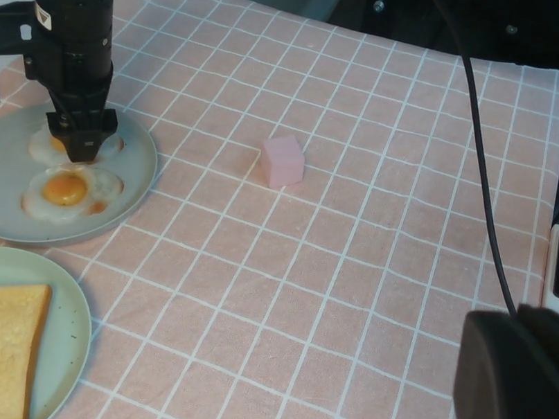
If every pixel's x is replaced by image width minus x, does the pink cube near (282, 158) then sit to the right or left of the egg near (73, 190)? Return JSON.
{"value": "left"}
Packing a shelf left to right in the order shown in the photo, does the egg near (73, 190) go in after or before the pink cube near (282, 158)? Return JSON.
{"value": "before"}
